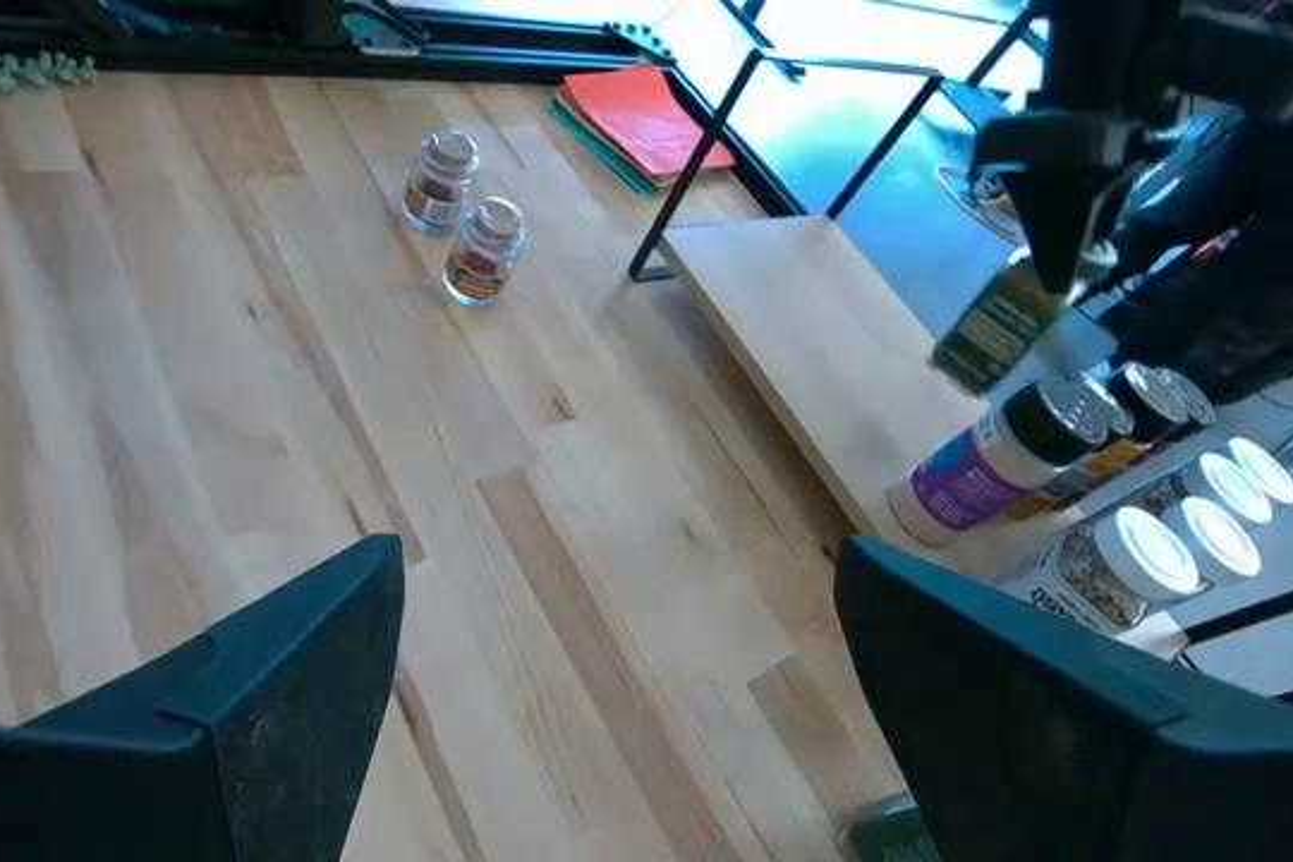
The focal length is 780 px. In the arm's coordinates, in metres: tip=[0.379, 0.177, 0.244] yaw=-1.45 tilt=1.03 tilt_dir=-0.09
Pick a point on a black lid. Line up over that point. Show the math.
Black lid: pixel (1054, 410)
Spot straight below the gripper: (358, 847)
Gap right in the picture ≈ 0.297 m
Gap up in the picture ≈ 0.190 m
Picture right, in the arm's axes = (cos(yaw), sin(yaw)) = (cos(-1.45), sin(-1.45)) = (0.121, -0.993)
Picture up, in the arm's axes = (-sin(yaw), cos(yaw)) = (0.993, 0.121)
Move = gap right × picture right + gap up × picture up = 0.297 × (0.121, -0.993) + 0.190 × (0.993, 0.121) = (0.225, -0.272) m
New position = tip + move = (0.379, 0.177) + (0.225, -0.272) = (0.604, -0.095) m
Distance to move = √(0.225² + (-0.272)²) = 0.353 m
Already lined up (within 0.02 m)? 0.353 ≥ 0.02, so no
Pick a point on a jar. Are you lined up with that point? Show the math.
Jar: pixel (436, 190)
Spot straight below the gripper: (358, 847)
Gap right in the picture ≈ -0.008 m (measured parallel to the ground, though from here the point appears right of the landing spot)
Gap up in the picture ≈ 0.385 m
Picture right, in the arm's axes = (cos(yaw), sin(yaw)) = (cos(-1.45), sin(-1.45)) = (0.121, -0.993)
Picture up, in the arm's axes = (-sin(yaw), cos(yaw)) = (0.993, 0.121)
Move = gap right × picture right + gap up × picture up = -0.008 × (0.121, -0.993) + 0.385 × (0.993, 0.121) = (0.381, 0.055) m
New position = tip + move = (0.379, 0.177) + (0.381, 0.055) = (0.760, 0.232) m
Distance to move = √(0.381² + 0.055²) = 0.385 m
Lined up (within 0.02 m)? 0.385 ≥ 0.02, so no
